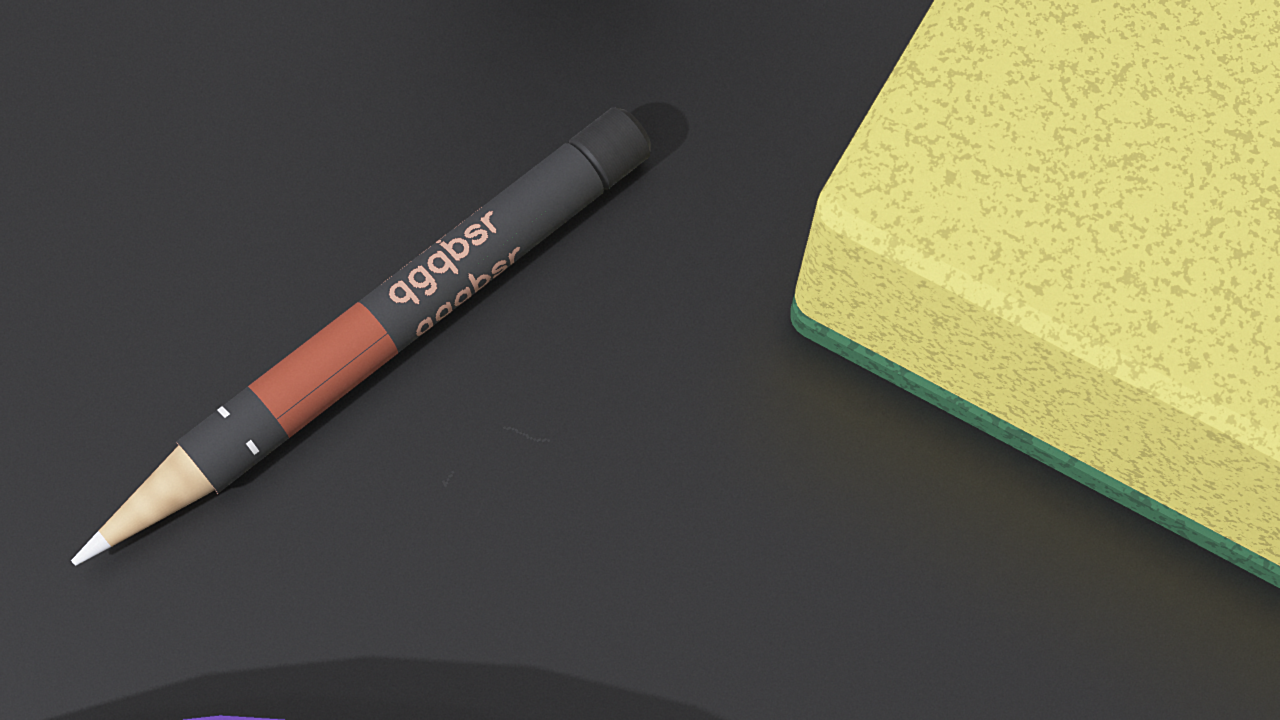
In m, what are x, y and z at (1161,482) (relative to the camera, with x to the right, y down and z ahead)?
(0.065, 0.015, 0.231)

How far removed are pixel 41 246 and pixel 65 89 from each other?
2.4 centimetres

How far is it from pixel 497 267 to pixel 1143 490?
3.52 inches

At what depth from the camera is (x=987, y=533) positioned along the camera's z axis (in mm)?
243

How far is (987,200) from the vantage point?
0.22 meters

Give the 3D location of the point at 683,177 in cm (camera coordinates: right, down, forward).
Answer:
(0.6, -2.6, 26.1)

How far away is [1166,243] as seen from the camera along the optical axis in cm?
21.6

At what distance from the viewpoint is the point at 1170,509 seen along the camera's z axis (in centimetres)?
23.9

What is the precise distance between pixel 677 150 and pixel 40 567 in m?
0.10

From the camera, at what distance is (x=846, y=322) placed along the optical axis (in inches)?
9.44

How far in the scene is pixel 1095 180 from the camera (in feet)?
0.72

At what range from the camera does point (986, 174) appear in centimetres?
21.9

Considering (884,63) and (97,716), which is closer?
(97,716)

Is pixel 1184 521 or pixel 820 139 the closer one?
pixel 1184 521

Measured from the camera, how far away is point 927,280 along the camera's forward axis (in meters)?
0.22

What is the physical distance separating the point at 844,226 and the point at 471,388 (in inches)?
2.35

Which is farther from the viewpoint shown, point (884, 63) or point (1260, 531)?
point (884, 63)
